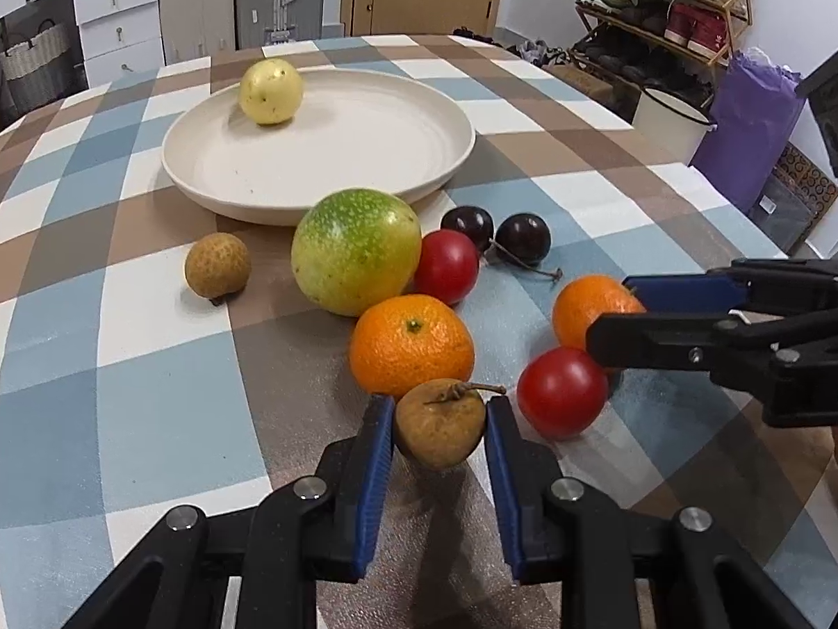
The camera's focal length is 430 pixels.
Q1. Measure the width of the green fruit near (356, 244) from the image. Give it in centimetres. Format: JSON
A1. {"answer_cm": 5.4}

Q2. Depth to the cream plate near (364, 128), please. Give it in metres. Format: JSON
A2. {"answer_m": 0.332}

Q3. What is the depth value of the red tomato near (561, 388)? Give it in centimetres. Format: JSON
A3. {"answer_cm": 15.8}

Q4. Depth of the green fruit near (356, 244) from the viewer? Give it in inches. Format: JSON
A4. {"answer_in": 6.6}

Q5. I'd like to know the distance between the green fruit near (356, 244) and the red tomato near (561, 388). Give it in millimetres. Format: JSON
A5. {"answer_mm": 99}

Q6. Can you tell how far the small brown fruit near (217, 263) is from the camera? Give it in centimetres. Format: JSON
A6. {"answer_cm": 18.3}

